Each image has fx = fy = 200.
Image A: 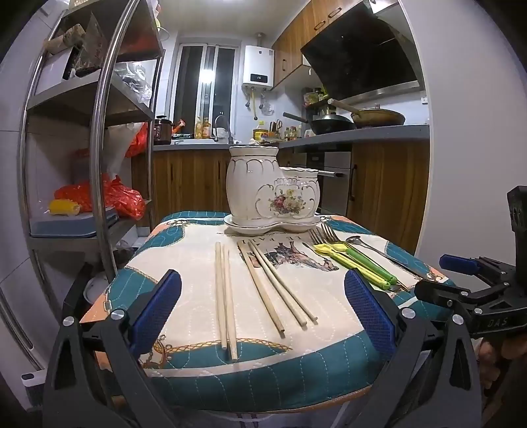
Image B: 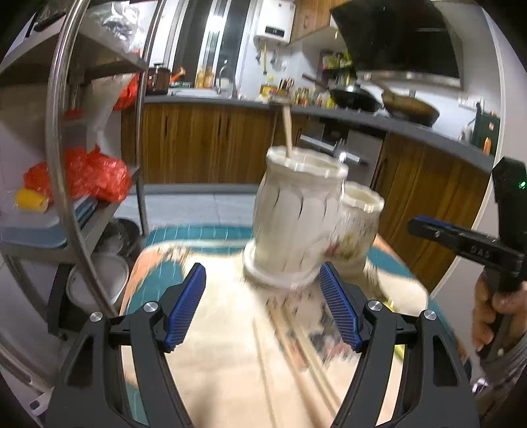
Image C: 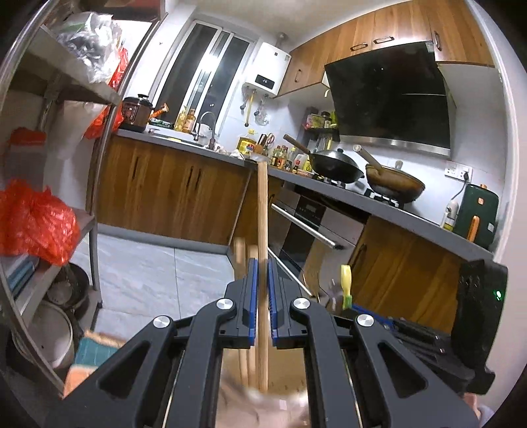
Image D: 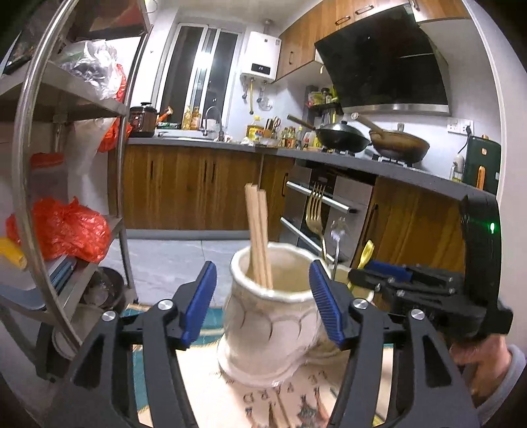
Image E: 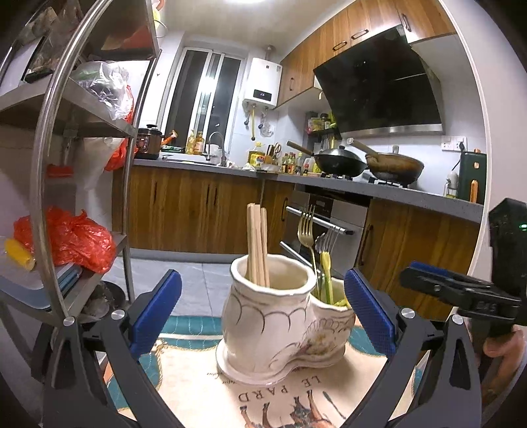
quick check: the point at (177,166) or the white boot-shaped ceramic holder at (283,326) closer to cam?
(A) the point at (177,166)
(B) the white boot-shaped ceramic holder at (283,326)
(B)

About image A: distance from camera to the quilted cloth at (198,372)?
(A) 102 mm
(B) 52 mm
(A)

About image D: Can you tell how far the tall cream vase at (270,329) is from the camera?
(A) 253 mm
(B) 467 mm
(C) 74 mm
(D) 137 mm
(D)

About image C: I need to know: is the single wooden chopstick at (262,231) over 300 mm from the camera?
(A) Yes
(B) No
(B)

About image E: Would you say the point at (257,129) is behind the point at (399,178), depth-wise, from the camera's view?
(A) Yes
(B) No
(A)

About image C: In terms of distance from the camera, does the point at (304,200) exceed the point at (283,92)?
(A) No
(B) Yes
(A)

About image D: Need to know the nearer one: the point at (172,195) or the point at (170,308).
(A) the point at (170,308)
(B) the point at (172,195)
(A)

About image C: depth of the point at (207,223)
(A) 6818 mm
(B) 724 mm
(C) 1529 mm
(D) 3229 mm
(C)

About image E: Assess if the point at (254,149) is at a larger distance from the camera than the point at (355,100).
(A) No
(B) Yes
(B)

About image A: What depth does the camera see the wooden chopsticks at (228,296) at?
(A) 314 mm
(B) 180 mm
(B)

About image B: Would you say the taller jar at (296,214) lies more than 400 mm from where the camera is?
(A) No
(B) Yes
(A)

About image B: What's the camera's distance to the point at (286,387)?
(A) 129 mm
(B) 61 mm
(A)

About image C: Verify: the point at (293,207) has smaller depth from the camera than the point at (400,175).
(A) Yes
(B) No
(B)

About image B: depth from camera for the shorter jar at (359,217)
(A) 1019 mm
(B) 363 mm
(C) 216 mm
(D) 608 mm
(C)

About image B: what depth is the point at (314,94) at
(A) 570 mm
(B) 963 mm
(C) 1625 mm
(C)

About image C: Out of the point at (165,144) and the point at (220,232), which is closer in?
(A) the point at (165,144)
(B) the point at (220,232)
(A)

